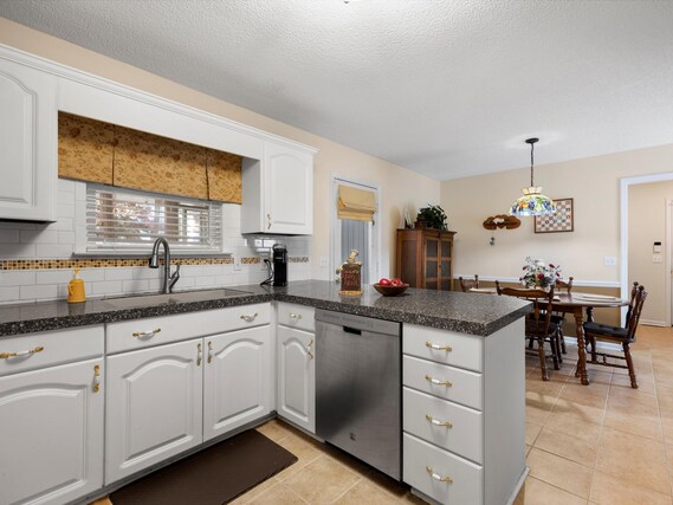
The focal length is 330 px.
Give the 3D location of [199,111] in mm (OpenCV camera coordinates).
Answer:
(-913, -943, 2233)

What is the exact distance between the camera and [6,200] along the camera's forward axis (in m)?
1.63

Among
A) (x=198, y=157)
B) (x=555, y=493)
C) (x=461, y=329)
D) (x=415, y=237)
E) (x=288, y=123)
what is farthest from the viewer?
(x=415, y=237)

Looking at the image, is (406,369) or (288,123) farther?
(288,123)

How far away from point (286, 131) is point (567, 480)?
10.9 feet

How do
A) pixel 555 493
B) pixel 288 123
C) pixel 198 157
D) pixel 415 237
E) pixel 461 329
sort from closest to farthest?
pixel 461 329, pixel 555 493, pixel 198 157, pixel 288 123, pixel 415 237

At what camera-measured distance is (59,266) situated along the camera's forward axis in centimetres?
197

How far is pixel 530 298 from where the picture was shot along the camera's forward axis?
10.3ft

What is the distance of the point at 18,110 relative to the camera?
1642mm

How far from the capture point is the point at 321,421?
1.99 meters

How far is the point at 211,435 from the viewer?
1983mm

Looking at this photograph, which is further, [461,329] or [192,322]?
[192,322]

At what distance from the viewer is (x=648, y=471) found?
1725 millimetres

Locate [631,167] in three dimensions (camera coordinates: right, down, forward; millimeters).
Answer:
(3645, -1050, 3874)

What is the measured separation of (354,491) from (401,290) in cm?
110

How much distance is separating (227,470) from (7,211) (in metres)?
1.72

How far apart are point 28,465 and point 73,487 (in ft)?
0.76

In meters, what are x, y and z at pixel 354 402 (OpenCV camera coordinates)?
(0.10, 0.83, 1.79)

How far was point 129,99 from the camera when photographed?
77.6 inches

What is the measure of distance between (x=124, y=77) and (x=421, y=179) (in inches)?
158

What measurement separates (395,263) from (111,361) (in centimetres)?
360

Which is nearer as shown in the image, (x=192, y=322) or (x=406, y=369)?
(x=406, y=369)

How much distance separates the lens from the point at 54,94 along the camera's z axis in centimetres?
174
